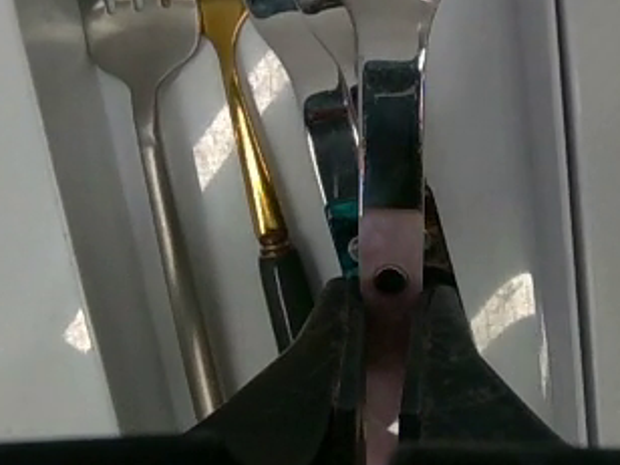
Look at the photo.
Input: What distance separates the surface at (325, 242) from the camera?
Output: 0.190 m
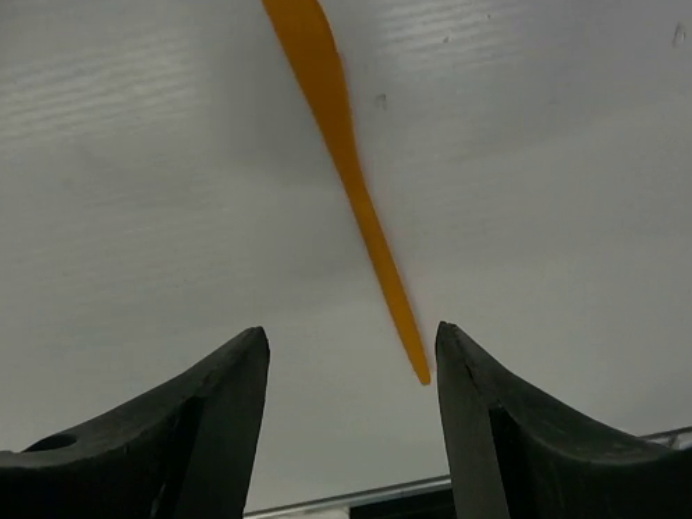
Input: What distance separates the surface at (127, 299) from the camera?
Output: 0.209 m
